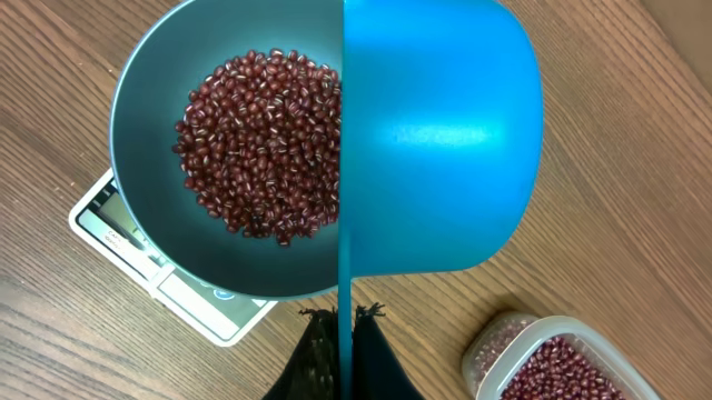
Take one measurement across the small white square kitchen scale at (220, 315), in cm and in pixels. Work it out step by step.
Physical size ≈ 15.1 cm
Edge pixels: (84, 195), (250, 328)
Size in pixels = √((250 − 84)² + (328 − 195)²) = 213 px
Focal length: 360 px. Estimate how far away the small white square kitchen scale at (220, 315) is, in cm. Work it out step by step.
Depth = focal length × physical size / size in pixels = 360 × 15.1 / 213 = 25.5 cm
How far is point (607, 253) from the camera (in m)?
0.349
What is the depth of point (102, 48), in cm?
25.9
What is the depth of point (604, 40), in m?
0.331
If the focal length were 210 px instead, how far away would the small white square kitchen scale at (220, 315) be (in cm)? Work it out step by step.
Depth = focal length × physical size / size in pixels = 210 × 15.1 / 213 = 14.9 cm
